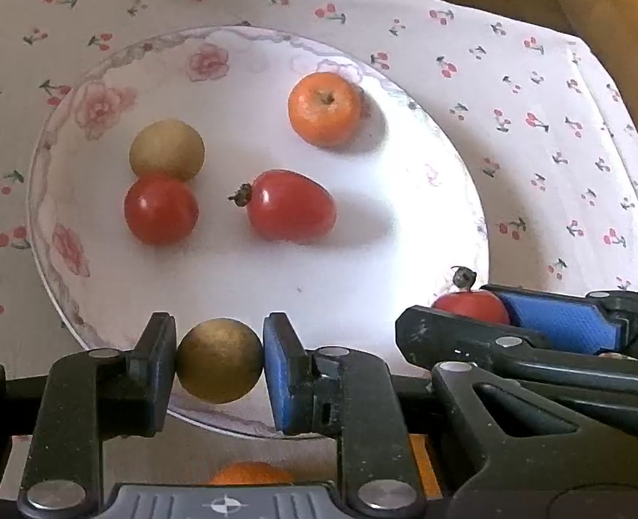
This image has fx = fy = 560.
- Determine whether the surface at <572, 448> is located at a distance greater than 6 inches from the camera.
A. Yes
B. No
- B
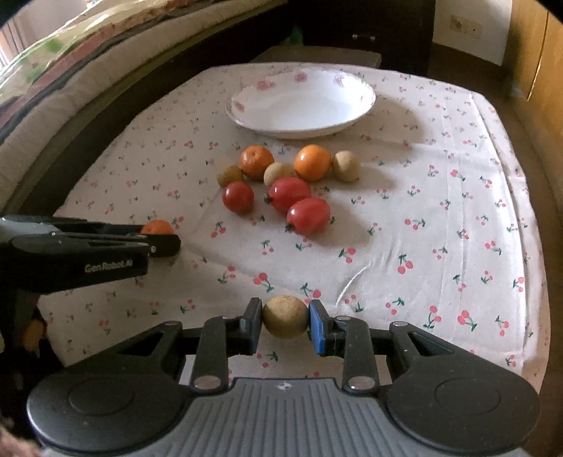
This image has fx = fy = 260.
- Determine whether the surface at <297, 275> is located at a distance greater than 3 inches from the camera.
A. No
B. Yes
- B
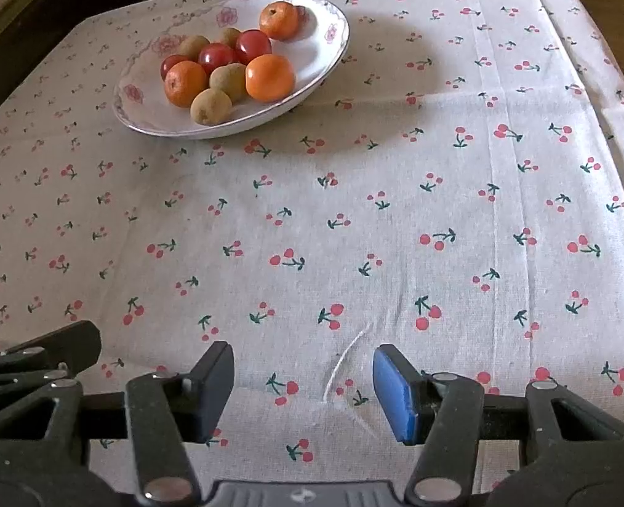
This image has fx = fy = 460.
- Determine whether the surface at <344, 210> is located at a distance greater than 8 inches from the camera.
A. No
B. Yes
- B
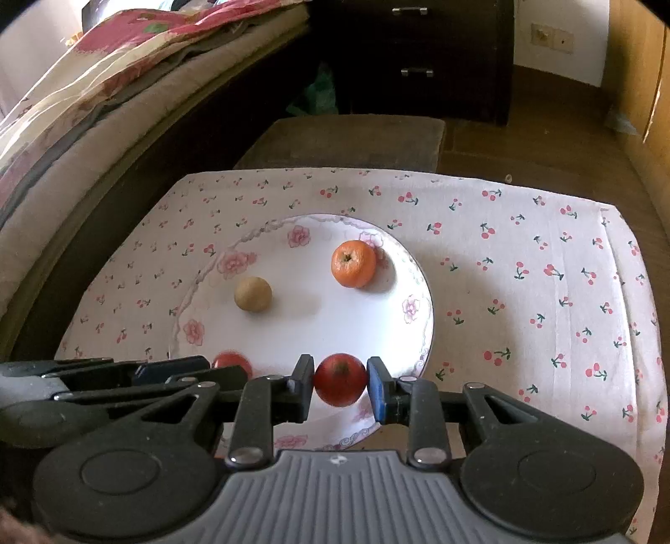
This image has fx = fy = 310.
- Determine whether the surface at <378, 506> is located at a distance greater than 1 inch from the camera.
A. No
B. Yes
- B
